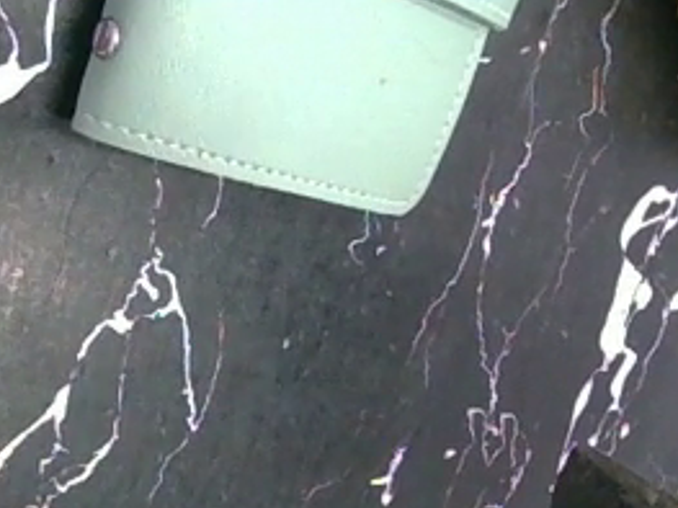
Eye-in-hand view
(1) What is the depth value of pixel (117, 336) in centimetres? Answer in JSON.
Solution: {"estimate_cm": 20.9}
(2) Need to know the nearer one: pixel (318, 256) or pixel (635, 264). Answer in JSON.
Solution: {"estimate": "pixel (318, 256)"}
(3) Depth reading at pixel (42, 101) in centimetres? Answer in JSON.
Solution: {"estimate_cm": 18.6}
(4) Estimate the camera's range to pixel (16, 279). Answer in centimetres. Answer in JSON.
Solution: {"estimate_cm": 19.2}
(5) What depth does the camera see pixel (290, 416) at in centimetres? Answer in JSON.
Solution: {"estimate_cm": 24.3}
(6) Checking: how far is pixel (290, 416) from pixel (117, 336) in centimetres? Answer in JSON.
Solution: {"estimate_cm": 5.0}
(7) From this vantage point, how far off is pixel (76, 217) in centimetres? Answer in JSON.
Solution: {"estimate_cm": 19.6}
